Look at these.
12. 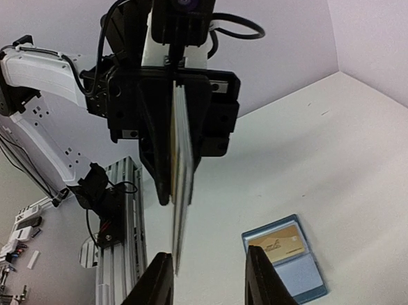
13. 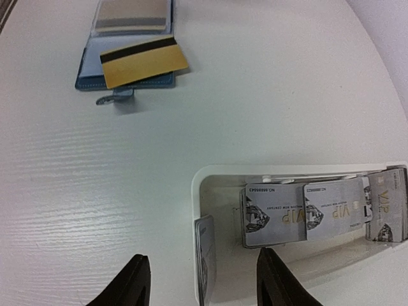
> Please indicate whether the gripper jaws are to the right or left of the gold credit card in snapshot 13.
right
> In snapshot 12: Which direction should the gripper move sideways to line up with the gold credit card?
right
